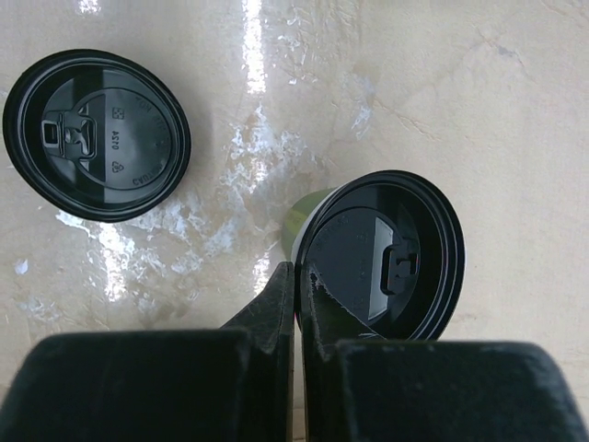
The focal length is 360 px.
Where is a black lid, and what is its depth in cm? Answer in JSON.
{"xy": [97, 133], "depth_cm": 20.6}
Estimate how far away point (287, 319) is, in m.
0.088
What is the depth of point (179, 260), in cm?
25.5
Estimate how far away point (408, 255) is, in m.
0.174
